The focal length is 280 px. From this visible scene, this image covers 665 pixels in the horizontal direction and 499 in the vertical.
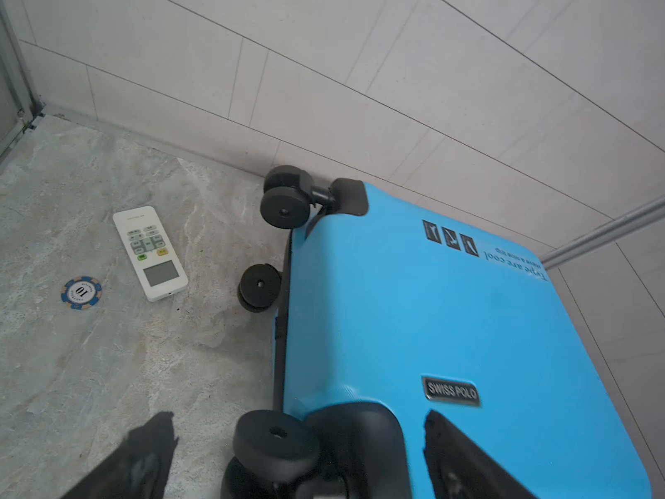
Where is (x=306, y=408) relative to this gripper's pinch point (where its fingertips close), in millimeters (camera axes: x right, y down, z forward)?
(-8, 53, 107)

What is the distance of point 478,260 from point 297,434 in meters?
0.266

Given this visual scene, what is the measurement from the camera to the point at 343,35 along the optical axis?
1.323 ft

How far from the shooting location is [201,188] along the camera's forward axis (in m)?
0.459

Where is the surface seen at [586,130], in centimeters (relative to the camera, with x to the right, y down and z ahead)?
(43.8, -19.2, 55.8)

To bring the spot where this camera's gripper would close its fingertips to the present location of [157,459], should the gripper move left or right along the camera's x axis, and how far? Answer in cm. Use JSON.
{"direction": "left", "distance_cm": 3.7}

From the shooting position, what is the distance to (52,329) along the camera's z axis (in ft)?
0.898

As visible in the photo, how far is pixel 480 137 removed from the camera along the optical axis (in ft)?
1.806

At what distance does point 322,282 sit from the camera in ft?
0.771

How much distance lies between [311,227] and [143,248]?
0.236 metres

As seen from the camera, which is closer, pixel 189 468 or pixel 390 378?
pixel 390 378

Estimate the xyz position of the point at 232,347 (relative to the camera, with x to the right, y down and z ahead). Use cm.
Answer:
(-13.6, 12.4, 35.9)

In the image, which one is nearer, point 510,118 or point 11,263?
point 11,263

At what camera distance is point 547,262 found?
2.787 ft

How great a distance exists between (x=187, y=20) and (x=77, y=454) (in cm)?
49.5

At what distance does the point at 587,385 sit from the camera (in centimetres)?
31.4

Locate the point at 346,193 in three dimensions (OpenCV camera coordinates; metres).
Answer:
(0.012, -0.053, 0.299)

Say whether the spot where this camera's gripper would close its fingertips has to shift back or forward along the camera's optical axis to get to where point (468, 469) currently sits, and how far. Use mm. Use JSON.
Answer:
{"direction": "back", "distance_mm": 18}

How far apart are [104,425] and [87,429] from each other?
0.047ft

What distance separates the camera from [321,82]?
447 mm

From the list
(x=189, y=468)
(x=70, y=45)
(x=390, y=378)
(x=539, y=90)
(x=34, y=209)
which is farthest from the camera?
(x=539, y=90)

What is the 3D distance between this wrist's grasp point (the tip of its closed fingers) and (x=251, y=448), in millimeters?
87

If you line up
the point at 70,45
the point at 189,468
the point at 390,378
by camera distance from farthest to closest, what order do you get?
1. the point at 70,45
2. the point at 189,468
3. the point at 390,378

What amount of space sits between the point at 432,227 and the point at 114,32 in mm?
485

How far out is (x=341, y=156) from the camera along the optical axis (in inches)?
21.70

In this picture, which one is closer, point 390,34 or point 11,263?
point 11,263

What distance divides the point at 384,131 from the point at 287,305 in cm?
37.0
